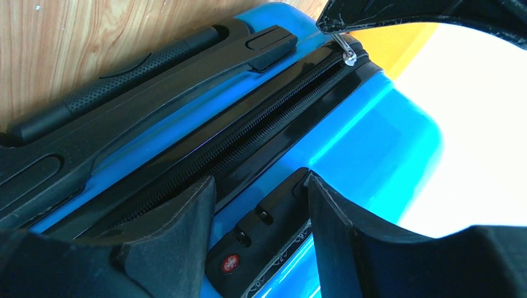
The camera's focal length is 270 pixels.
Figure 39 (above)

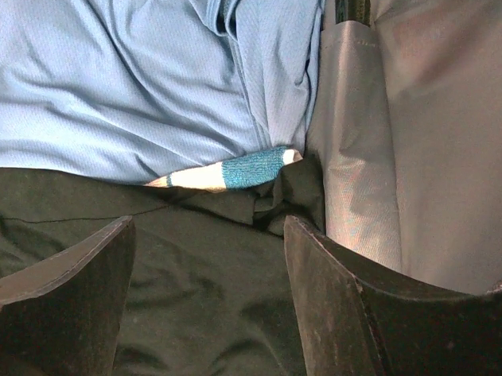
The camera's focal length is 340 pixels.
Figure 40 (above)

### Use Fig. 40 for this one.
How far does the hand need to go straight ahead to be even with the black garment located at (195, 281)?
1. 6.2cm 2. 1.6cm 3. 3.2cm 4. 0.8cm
3.

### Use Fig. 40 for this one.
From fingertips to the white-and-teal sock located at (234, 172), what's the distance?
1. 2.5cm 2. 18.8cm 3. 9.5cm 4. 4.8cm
3.

